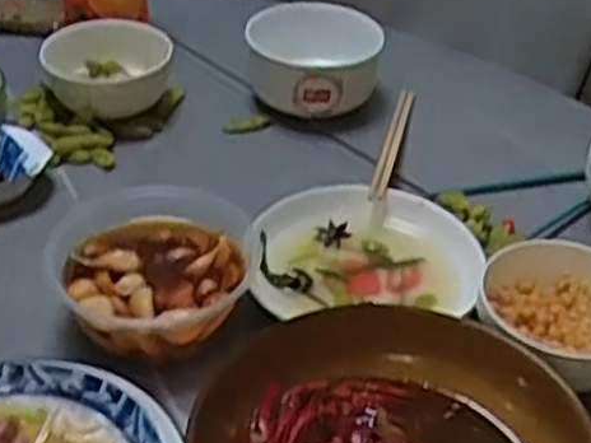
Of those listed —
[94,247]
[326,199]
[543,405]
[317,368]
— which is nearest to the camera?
[543,405]

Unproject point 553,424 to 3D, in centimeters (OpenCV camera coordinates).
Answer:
(15.1, 11.9, 56.4)

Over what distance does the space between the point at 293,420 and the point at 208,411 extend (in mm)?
54

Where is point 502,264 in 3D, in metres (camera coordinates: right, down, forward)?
(0.149, 0.031, 0.694)

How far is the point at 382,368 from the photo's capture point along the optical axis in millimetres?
627

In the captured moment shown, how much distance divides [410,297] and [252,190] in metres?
0.269

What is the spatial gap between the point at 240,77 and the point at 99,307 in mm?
424

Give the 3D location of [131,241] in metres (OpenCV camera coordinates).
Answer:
(-0.119, 0.014, 0.707)

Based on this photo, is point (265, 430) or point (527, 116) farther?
point (527, 116)

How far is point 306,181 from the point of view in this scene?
35.76 inches

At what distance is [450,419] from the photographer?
1.987ft

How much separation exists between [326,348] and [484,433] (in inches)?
4.42

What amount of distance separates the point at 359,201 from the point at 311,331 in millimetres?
177

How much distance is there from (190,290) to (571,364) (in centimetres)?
25.4

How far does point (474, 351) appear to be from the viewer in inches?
23.87

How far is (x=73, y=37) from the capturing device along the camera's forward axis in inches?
35.96

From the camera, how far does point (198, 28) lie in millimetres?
1020

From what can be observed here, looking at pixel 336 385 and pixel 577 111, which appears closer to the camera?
pixel 336 385

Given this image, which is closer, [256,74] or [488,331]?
[488,331]

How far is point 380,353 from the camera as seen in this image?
62.4 centimetres

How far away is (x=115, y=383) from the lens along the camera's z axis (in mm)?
590

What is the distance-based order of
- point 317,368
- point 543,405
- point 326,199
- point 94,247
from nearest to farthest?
point 543,405
point 317,368
point 94,247
point 326,199

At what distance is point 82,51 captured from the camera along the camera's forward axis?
920 mm
